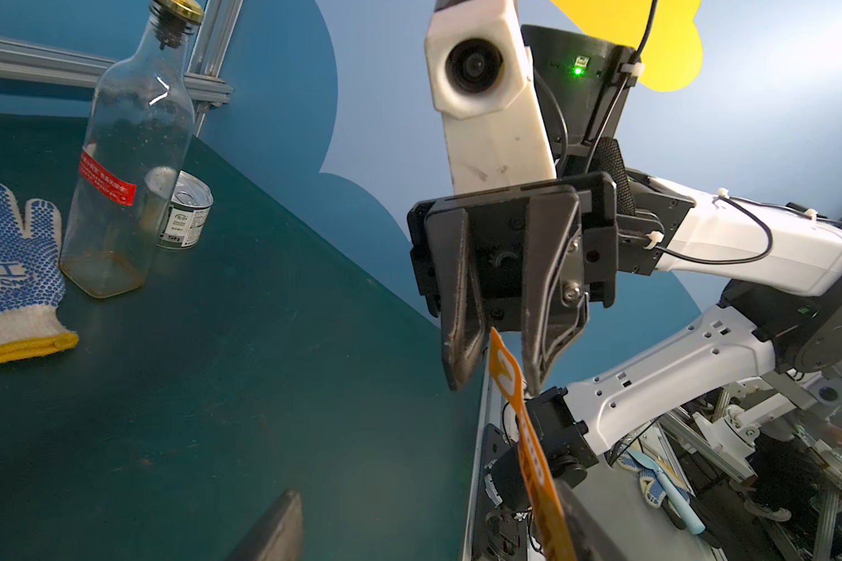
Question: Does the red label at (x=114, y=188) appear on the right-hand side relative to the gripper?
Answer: no

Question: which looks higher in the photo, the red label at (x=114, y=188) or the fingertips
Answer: the red label at (x=114, y=188)

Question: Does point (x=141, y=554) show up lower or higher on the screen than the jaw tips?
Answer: lower

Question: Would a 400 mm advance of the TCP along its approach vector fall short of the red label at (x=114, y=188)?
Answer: no

